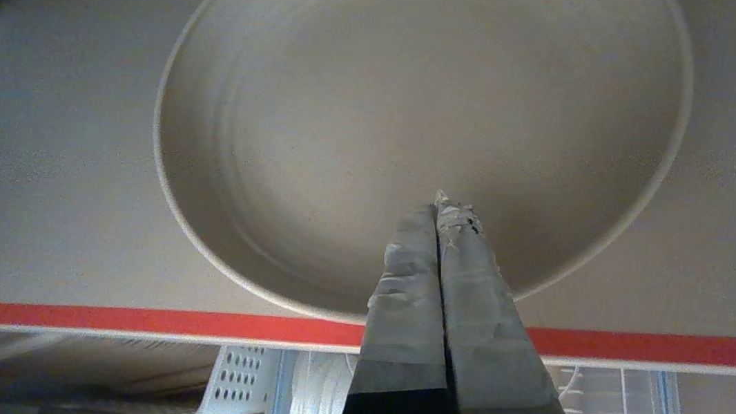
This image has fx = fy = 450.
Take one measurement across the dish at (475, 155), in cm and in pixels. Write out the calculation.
True span ≈ 18.8 cm
Opposite edges: (155, 155), (675, 155)
Span in the image = 675 - 155 = 520 px
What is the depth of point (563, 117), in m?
0.182
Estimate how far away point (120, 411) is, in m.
0.422
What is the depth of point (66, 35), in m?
0.257
